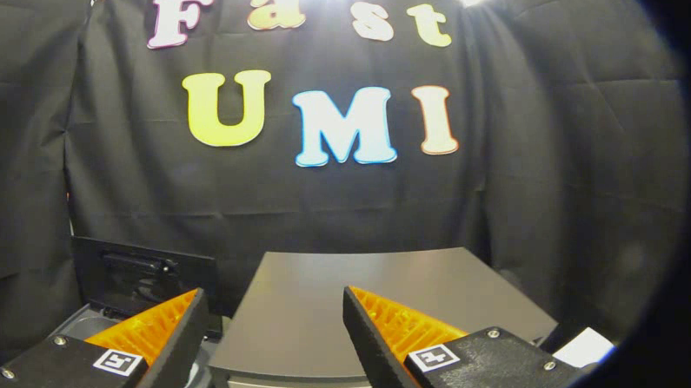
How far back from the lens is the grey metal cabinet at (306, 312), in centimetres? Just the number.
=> 31.2
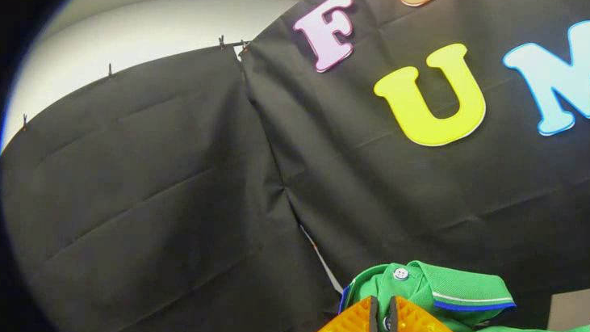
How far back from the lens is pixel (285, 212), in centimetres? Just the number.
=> 95.3
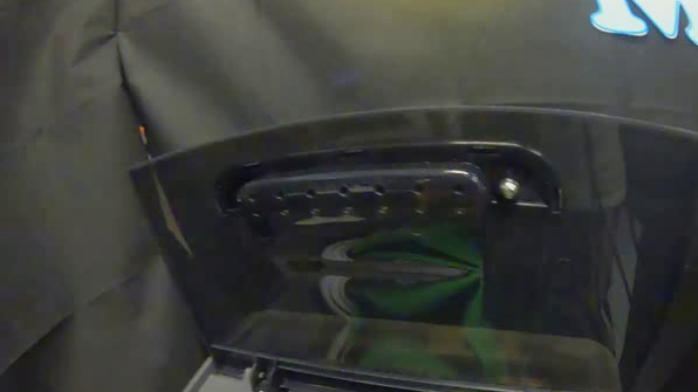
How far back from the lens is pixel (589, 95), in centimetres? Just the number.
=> 58.1
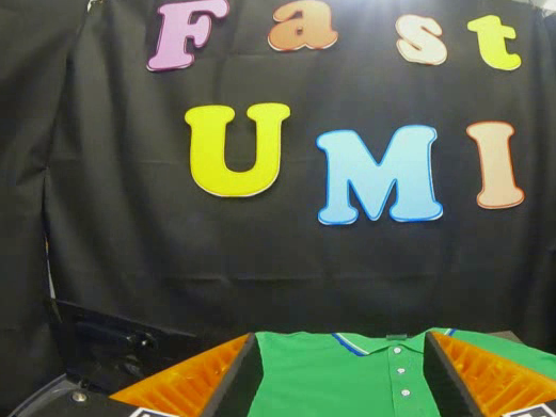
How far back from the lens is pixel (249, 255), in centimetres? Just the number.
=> 100.3
